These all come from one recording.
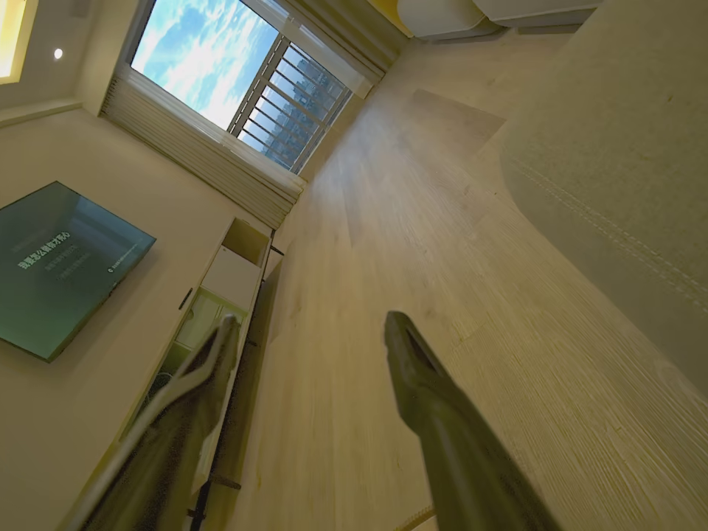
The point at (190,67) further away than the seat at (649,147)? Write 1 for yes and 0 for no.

1

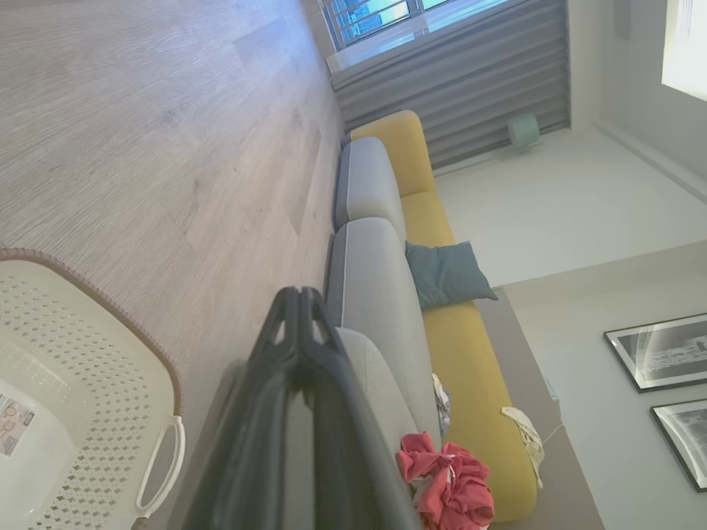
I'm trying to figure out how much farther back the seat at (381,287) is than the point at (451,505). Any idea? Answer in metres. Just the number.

0.88

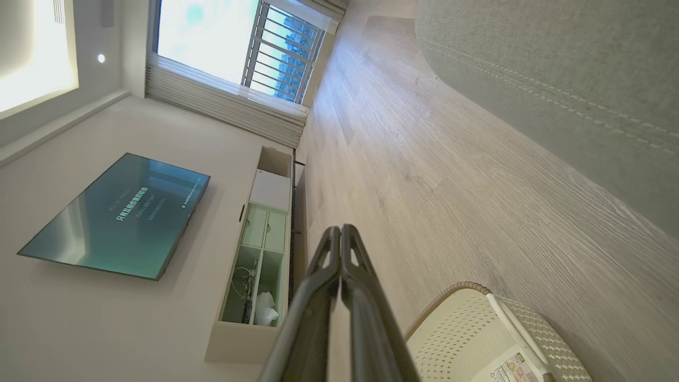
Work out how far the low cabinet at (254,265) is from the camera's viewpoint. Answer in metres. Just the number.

1.64

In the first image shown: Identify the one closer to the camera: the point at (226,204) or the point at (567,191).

point at (567,191)

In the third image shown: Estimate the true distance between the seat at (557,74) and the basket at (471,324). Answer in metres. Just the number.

0.46

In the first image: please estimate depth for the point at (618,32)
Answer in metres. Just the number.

0.32

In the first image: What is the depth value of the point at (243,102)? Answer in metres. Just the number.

3.41

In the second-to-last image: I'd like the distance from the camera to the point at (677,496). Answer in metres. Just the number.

1.66

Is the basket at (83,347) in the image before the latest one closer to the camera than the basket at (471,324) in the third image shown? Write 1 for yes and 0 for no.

1

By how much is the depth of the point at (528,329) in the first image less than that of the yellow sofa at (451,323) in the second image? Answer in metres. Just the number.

1.27

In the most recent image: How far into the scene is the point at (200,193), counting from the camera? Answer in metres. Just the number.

2.17

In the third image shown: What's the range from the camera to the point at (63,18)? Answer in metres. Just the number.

2.17

